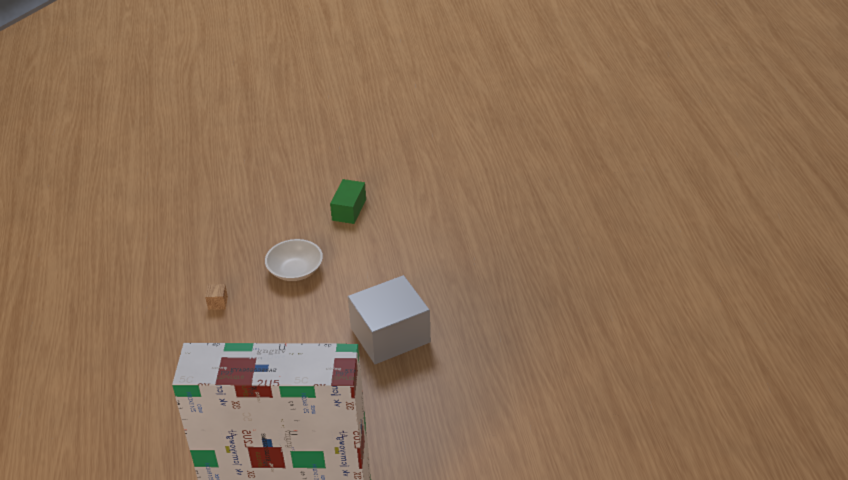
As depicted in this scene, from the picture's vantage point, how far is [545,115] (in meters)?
1.91

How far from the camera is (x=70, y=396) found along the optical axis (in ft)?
4.76

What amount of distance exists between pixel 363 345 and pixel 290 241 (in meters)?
0.23

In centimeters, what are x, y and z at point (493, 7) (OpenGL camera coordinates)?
(14.2, 47.5, -220.6)

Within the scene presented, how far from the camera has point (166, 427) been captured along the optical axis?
4.613 feet

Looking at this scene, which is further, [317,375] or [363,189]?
[363,189]

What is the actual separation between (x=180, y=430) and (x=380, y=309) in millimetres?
306

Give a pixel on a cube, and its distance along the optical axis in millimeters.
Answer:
[216, 296], 1551 millimeters

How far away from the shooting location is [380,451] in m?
1.37

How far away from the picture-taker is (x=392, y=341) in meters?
1.47

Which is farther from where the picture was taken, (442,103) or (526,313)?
(442,103)

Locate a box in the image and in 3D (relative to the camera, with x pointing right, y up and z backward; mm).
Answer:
(389, 319), at (-46, -107, -1453)

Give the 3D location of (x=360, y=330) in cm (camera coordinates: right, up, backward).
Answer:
(-8.7, -12.5, -148.7)

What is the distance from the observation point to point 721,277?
159.1 cm

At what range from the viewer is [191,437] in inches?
43.41

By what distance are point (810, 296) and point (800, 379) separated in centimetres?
16.6

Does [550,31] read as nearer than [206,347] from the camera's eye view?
No

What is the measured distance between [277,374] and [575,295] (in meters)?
0.63

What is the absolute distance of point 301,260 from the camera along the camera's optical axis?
1.64 meters
